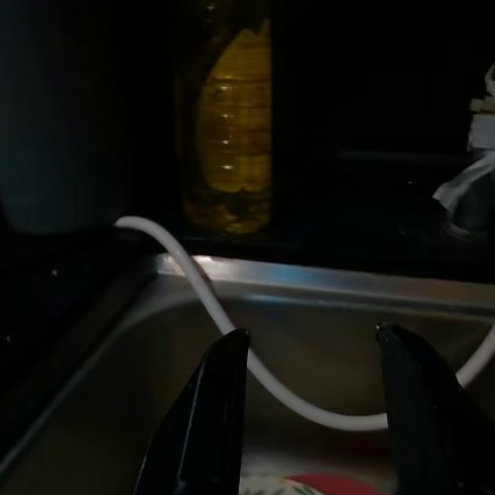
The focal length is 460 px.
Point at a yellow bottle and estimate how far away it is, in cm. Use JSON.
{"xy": [223, 95], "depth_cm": 35.7}
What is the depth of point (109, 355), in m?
0.311
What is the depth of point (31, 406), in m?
0.252
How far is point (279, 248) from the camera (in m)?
0.371
